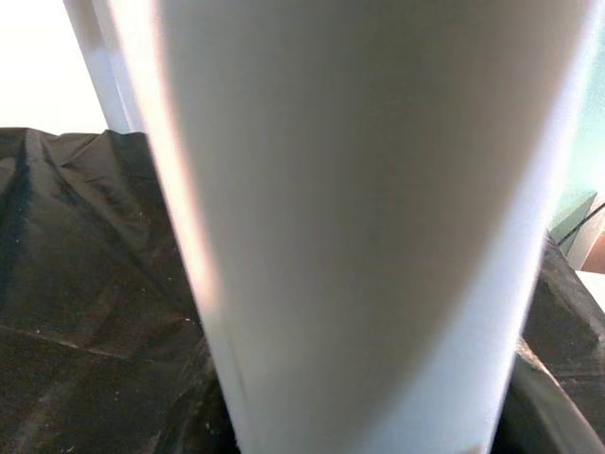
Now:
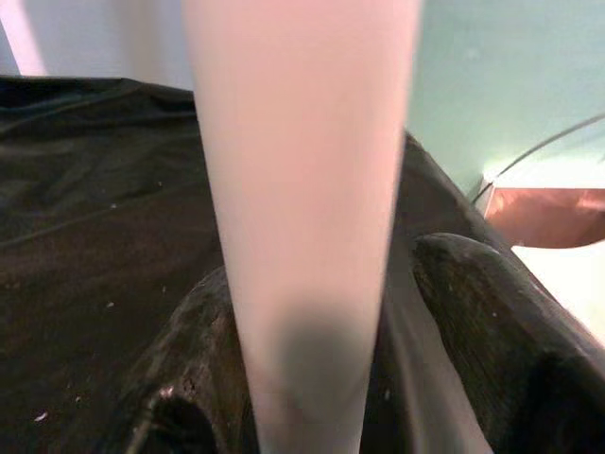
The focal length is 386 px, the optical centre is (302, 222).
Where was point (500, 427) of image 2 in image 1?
on the gripper
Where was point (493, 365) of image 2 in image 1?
on the gripper
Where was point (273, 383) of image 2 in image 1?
out of view
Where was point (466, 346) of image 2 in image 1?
on the gripper
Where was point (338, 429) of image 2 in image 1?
out of view
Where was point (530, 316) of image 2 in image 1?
on the gripper
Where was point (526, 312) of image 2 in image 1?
on the gripper
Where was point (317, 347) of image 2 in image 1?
out of view
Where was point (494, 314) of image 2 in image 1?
on the gripper
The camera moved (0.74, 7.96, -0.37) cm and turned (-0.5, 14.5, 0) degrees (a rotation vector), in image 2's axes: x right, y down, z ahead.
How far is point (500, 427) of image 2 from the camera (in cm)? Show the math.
Same point in image 1: it moves with the camera, so can't triangulate
Depth ≈ 6.5 cm
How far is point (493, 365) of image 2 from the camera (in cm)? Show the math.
Same point in image 1: it moves with the camera, so can't triangulate
Depth ≈ 6.3 cm
